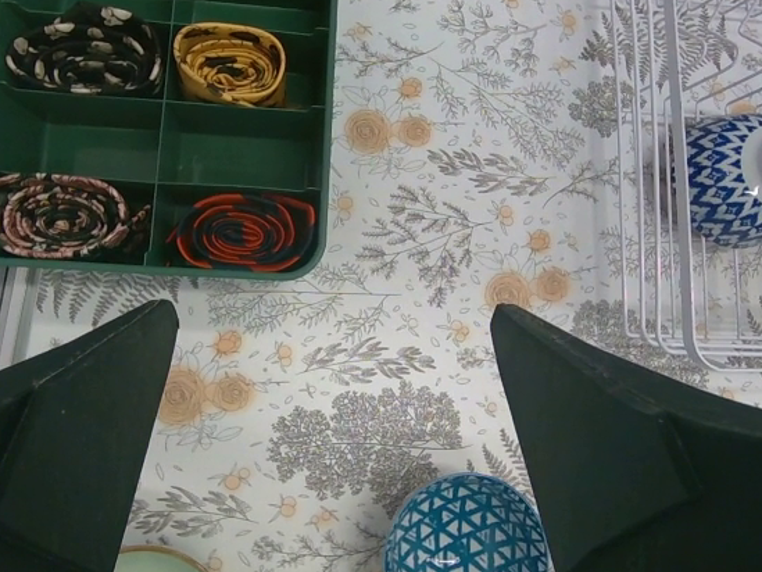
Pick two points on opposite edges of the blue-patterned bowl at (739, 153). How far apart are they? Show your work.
True span ~ 10.6 cm
Edge pixels: (739, 115), (739, 246)
Span in the image = 246 - 115 = 131 px
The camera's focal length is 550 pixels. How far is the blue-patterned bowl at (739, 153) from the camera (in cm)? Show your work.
Distance from the camera = focal length * true span / span in the image = 550 * 10.6 / 131 = 44.5 cm
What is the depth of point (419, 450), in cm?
43.5
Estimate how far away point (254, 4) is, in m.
0.464
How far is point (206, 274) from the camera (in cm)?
35.6
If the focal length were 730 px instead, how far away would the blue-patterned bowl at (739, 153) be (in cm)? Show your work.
Distance from the camera = focal length * true span / span in the image = 730 * 10.6 / 131 = 59.1 cm
